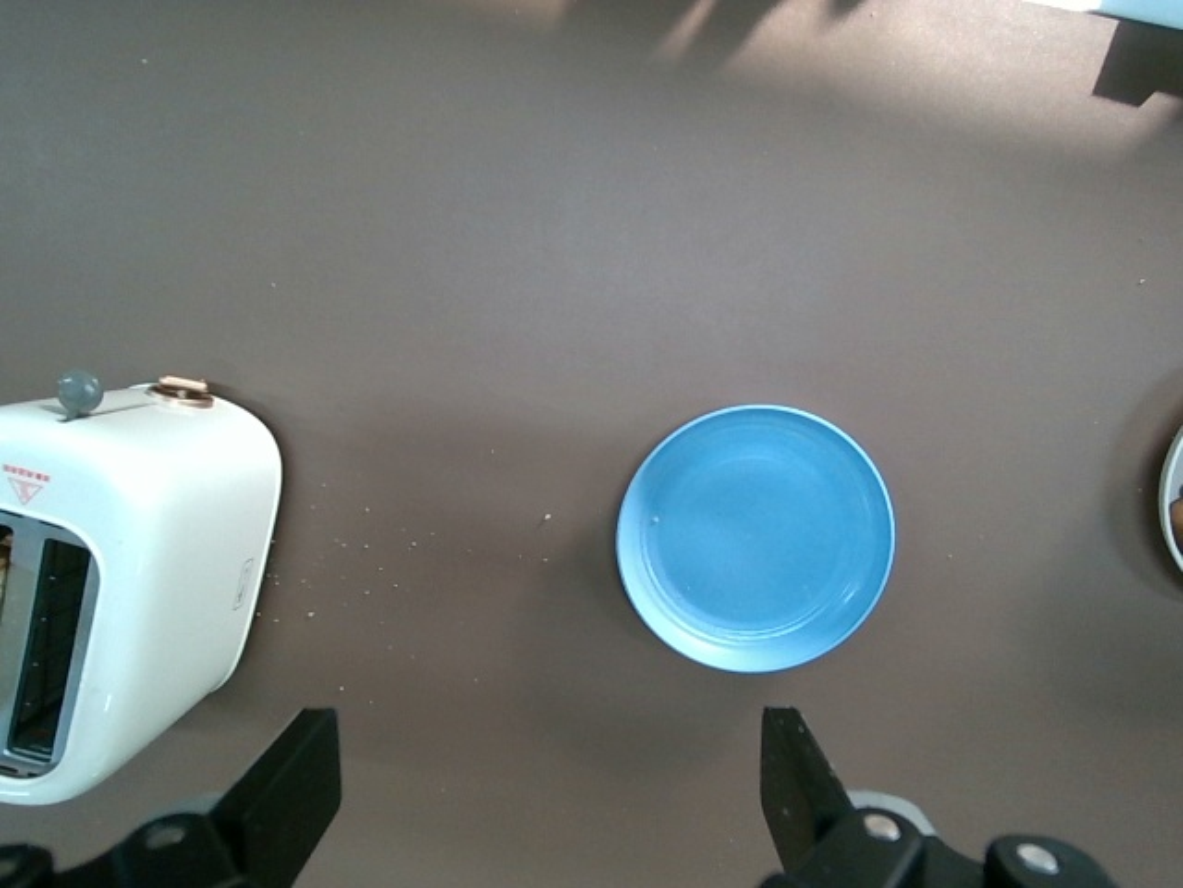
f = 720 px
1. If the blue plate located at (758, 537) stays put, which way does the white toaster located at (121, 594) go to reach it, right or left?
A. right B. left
A. right
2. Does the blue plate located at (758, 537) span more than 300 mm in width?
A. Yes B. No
B. No
